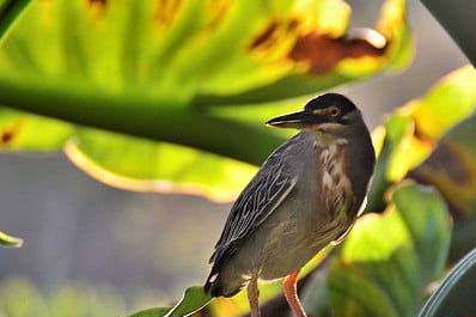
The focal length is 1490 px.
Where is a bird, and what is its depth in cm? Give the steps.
Position in the image: (296, 203)
Endpoints: (233, 294), (353, 105)
Apparent size = √((353 - 233)² + (294 - 105)²) = 224 px
Real size ≈ 25.0 cm
Distance = focal length · real size / apparent size = 1490 · 25.0 / 224 = 166.3 cm
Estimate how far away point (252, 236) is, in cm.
171.0
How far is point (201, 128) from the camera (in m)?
2.541
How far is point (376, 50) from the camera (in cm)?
255.4
